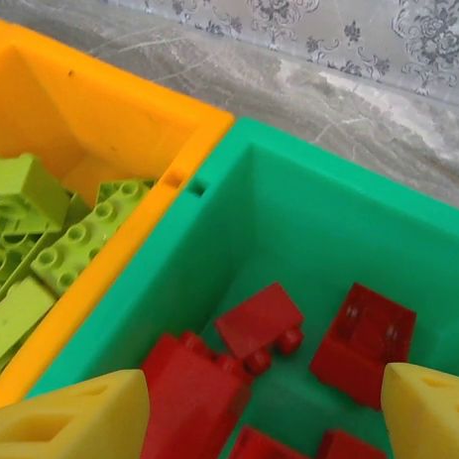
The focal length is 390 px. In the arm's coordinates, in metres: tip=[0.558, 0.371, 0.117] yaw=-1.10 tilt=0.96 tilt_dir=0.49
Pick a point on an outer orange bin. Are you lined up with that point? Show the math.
Outer orange bin: at (22, 93)
Going straight down, the gripper lands at: (271, 416)
Error right in the image ≈ -0.112 m
Error up in the image ≈ 0.135 m
Image right, in the arm's axes = (cos(yaw), sin(yaw)) = (cos(-1.10), sin(-1.10)) = (0.454, -0.891)
Image up, in the arm's axes = (-sin(yaw), cos(yaw)) = (0.891, 0.454)
Move = error right × image right + error up × image up = -0.112 × (0.454, -0.891) + 0.135 × (0.891, 0.454) = (0.069, 0.161) m
Target = tip + move = (0.558, 0.371) + (0.069, 0.161) = (0.627, 0.532) m
Length of the move = √(0.069² + 0.161²) = 0.175 m
Lined up (within 0.02 m)? 0.175 ≥ 0.02, so no
